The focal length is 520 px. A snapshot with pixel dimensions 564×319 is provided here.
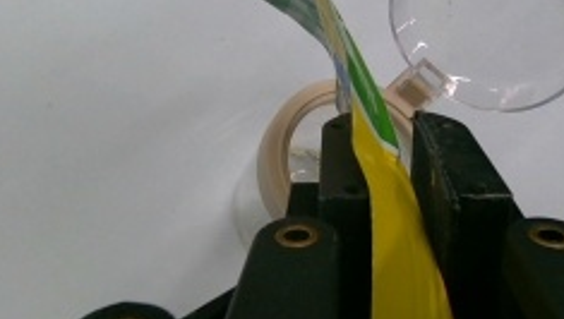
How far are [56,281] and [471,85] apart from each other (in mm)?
215

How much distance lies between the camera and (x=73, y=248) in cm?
27.1

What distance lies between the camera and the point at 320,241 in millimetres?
74

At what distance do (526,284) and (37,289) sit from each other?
251 mm

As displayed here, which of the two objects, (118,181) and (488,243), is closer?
(488,243)

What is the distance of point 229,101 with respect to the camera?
0.31 m

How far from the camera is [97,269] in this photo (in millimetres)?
270

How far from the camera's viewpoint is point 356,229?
0.279ft

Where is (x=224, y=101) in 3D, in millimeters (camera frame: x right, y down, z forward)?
(-33, -34, 314)

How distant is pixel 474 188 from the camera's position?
0.252 feet

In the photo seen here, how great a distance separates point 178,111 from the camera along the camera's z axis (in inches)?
12.03

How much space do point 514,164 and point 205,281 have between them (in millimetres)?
219

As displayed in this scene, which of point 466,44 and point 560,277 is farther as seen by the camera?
point 466,44

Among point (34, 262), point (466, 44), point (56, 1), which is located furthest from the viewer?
point (56, 1)

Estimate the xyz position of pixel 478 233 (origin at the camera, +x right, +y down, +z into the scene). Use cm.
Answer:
(3.0, 1.1, 7.6)

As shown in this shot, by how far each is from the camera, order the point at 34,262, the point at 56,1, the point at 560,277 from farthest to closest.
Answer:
the point at 56,1 > the point at 34,262 > the point at 560,277

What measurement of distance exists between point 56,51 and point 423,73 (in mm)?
204

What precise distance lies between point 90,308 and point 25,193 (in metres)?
0.07

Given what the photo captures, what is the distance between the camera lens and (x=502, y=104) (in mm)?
206

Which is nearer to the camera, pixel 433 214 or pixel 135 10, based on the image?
pixel 433 214

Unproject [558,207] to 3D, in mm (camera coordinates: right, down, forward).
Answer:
(191, 33, 342)

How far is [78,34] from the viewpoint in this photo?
30.6cm
